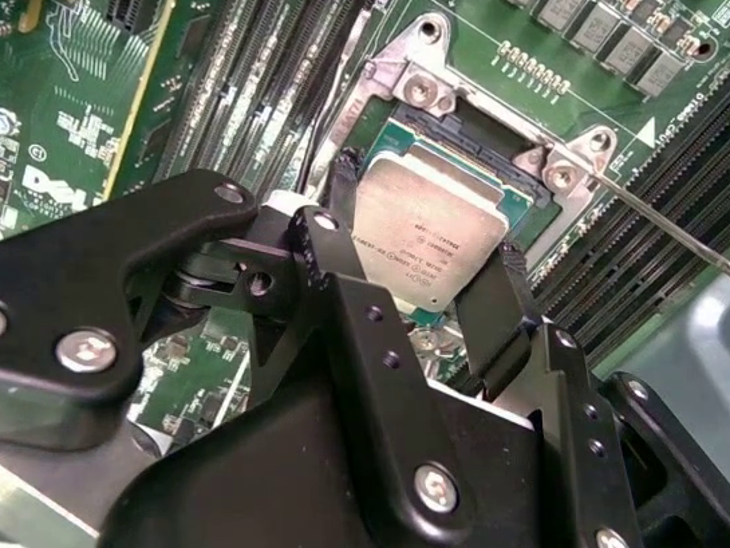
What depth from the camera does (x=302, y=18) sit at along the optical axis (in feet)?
0.431

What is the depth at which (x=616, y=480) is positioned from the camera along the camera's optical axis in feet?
0.267

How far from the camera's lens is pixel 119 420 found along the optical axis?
65 mm

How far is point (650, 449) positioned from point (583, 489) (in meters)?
0.035

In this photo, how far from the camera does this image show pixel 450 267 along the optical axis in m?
0.151

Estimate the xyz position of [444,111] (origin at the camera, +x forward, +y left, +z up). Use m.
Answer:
(0.140, -0.021, 0.043)

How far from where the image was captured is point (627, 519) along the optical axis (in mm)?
75

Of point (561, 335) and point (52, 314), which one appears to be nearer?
point (52, 314)

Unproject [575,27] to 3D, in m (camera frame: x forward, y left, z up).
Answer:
(0.125, -0.051, 0.060)

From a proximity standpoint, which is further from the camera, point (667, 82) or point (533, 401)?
point (667, 82)

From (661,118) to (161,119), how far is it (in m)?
0.132

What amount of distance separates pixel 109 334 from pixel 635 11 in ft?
0.438

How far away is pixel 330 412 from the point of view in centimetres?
7.5

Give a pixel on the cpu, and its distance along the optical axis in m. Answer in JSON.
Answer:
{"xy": [430, 228], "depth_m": 0.144}

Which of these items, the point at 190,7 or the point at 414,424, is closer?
the point at 414,424

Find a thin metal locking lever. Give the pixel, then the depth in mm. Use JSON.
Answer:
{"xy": [698, 249], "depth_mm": 105}

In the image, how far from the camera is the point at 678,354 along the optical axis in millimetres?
169

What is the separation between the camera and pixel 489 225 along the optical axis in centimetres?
14.3

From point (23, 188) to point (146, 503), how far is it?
14.9cm
